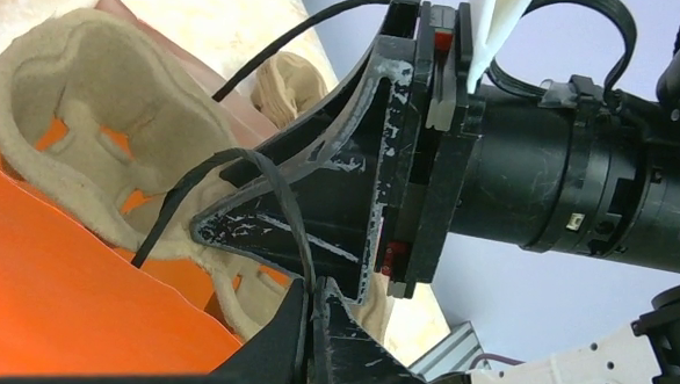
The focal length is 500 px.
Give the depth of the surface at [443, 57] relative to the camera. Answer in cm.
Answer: 15.9
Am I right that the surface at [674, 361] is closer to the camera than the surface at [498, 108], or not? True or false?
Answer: false
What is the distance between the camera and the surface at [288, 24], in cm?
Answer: 88.0
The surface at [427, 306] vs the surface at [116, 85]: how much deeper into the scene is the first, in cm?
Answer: 59.4
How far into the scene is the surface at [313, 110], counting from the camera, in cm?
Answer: 21.5
